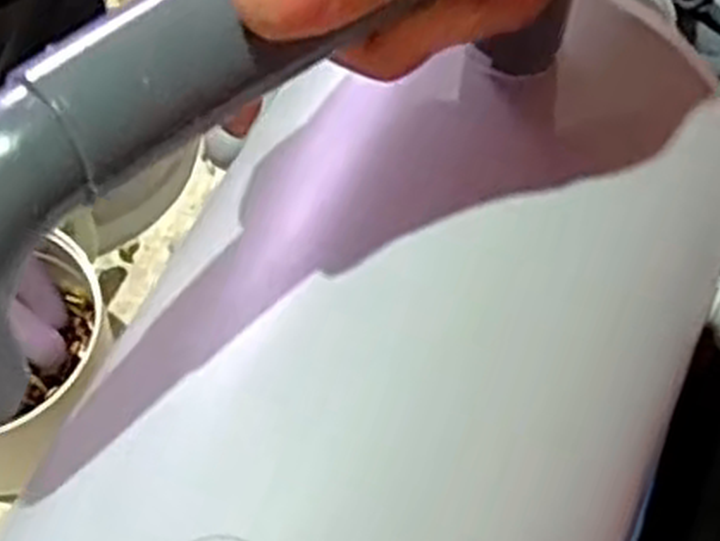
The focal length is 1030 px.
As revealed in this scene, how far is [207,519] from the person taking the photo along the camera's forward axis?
0.709ft

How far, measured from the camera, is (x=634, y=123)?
0.292 m

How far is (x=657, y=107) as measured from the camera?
299 mm

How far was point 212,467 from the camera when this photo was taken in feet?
0.734

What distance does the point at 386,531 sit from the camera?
0.229 meters

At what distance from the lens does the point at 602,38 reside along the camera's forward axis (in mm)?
301

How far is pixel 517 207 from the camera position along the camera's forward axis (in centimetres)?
26.5

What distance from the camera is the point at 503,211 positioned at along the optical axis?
0.867ft

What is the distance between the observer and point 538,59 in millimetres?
289
